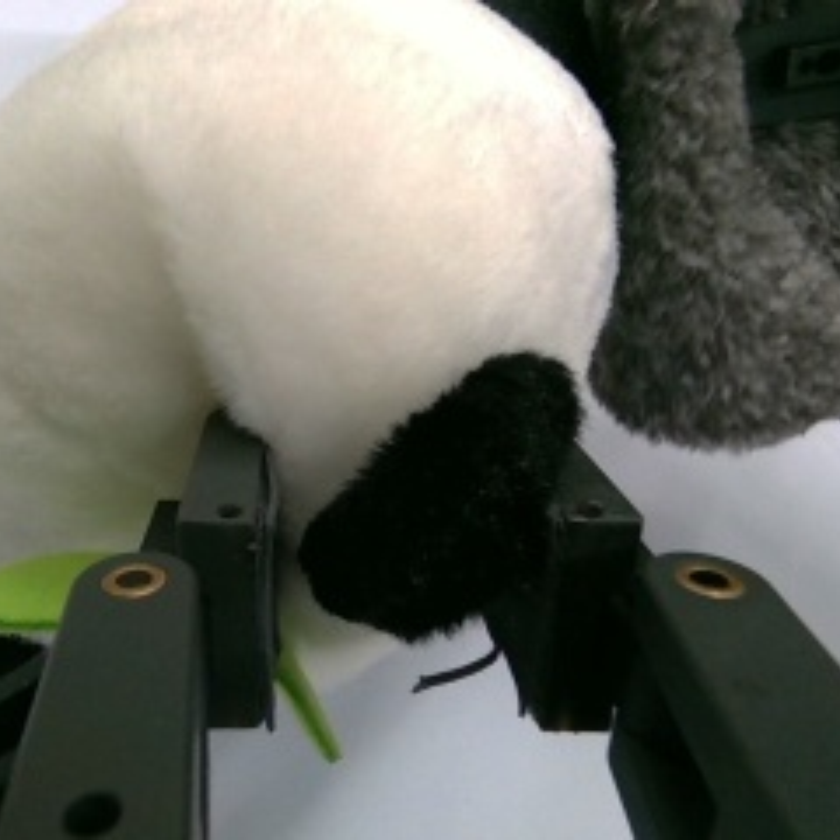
what length is the black plush paw at pixel 428,537
Answer in metres. Answer in JSON.
=> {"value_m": 0.036}
the black plush paw at pixel 428,537, width
Answer in metres. Answer in JSON.
=> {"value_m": 0.021}
The black plush paw at pixel 428,537 — depth? Answer in metres. Answer in JSON.
=> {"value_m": 0.082}
